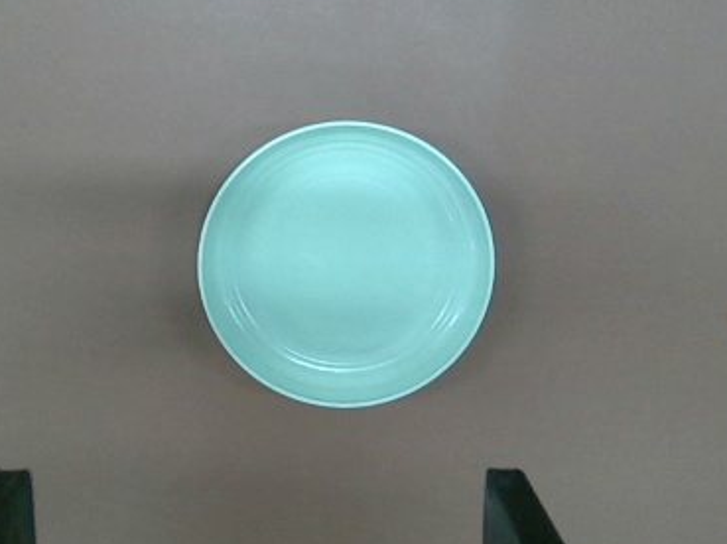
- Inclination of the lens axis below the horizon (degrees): 74
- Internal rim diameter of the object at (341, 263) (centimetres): 18.5
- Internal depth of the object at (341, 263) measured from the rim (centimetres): 1.9
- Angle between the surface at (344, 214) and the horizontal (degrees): 1
